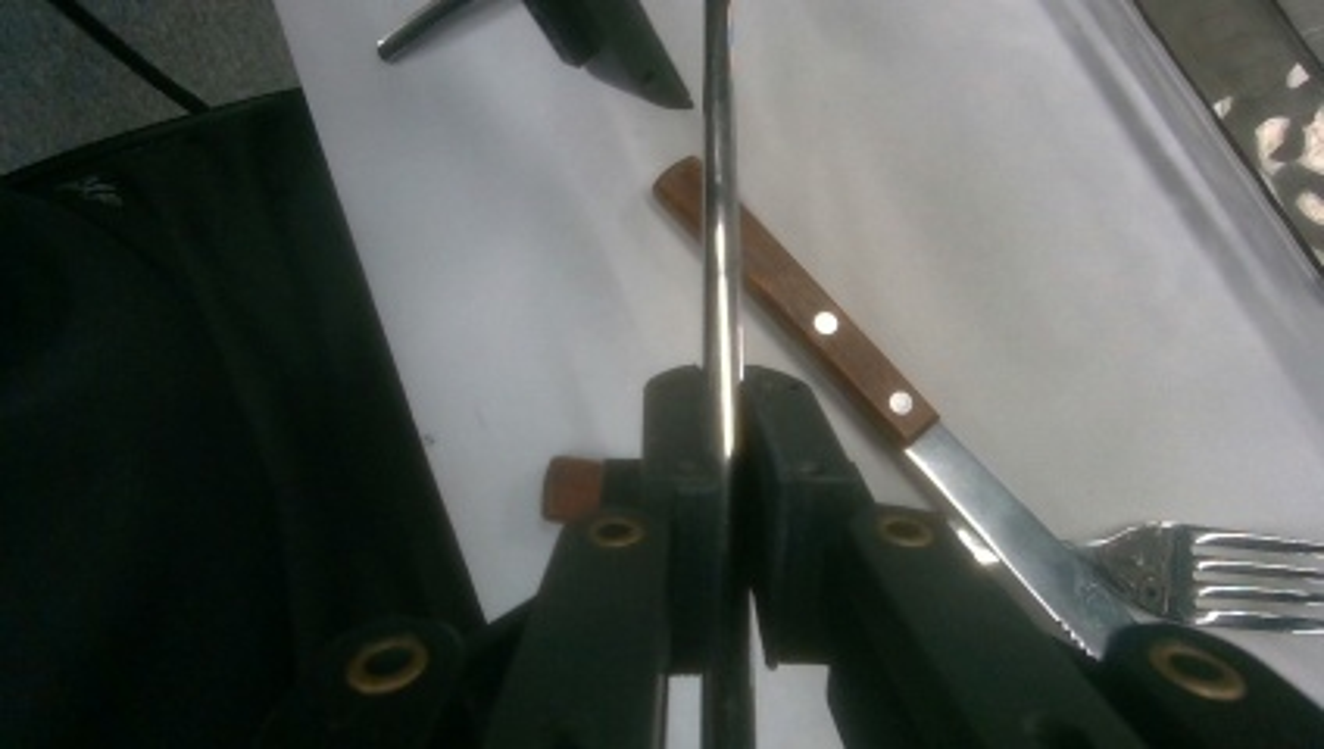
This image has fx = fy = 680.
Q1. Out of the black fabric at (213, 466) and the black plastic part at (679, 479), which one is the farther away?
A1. The black fabric

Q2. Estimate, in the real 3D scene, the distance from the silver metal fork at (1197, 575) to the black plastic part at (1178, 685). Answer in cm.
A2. 13.5 centimetres

